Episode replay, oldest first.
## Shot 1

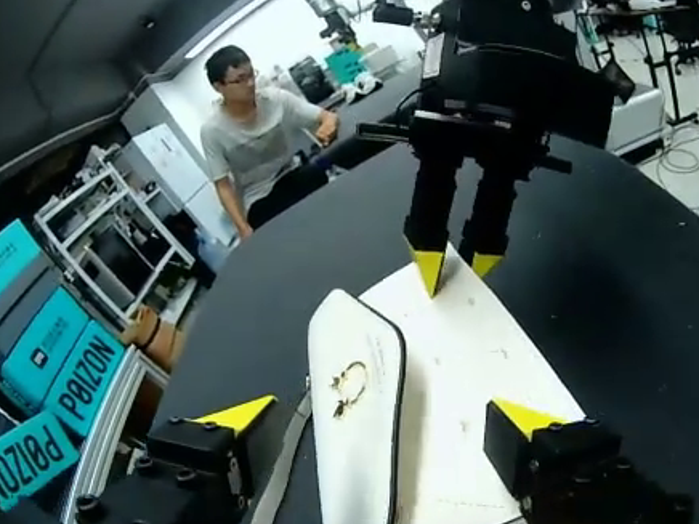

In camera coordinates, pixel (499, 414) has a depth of 9 cm.
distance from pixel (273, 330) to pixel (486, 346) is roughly 30 cm
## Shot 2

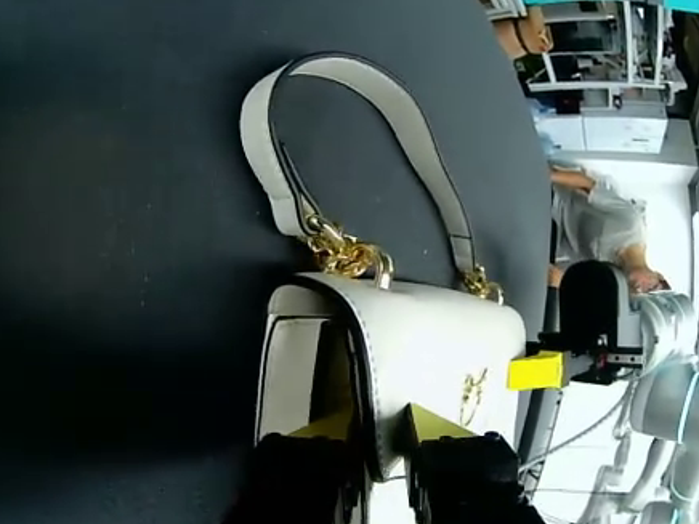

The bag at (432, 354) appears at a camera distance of 13 cm.
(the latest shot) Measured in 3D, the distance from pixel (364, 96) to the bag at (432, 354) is 12 cm.
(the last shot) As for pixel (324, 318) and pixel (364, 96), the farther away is pixel (364, 96).
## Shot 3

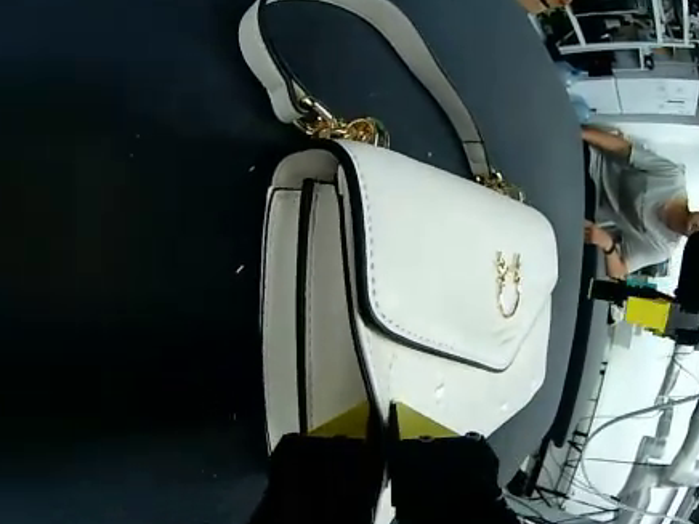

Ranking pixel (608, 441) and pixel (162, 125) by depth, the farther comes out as pixel (608, 441).
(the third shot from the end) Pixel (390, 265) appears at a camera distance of 36 cm.
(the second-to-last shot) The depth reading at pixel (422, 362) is 12 cm.
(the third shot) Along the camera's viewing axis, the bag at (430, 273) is 11 cm out.
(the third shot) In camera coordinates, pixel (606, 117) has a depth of 313 cm.
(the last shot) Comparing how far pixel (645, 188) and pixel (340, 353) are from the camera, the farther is pixel (645, 188).
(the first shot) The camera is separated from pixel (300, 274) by 47 cm.
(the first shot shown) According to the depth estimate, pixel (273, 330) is 40 cm from the camera.
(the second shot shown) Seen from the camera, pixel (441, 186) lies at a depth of 19 cm.
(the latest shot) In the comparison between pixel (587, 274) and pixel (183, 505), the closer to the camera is pixel (183, 505).
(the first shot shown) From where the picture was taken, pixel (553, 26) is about 12 cm away.
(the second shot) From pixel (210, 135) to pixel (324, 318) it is 7 cm.
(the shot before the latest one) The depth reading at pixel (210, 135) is 9 cm.
